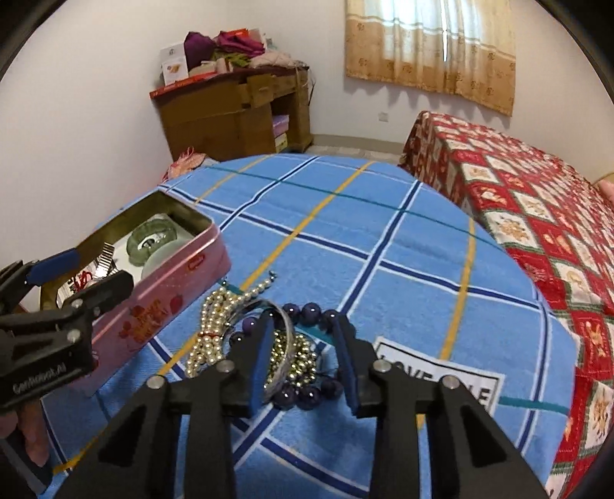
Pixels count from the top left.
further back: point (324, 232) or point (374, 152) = point (374, 152)
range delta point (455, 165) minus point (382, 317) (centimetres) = 27.9
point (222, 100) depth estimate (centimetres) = 90.2
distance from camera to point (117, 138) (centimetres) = 81.2
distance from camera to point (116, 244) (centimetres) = 22.6
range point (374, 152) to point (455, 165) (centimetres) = 168.8
